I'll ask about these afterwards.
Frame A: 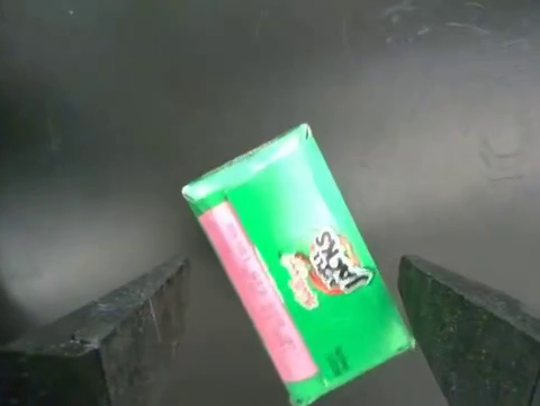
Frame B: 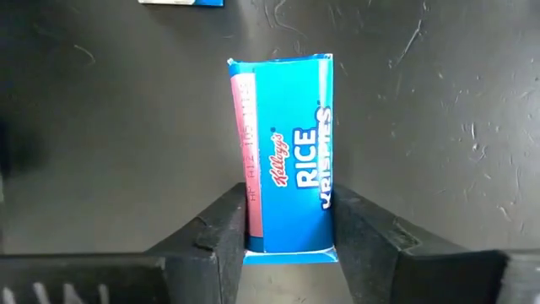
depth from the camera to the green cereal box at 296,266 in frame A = 105 millimetres
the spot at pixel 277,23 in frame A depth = 217 millimetres
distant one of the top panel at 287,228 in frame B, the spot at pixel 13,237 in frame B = The spot at pixel 13,237 in frame B
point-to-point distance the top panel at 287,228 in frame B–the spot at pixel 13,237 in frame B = 260 millimetres
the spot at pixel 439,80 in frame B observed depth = 215 millimetres
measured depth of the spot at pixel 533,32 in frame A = 231 millimetres
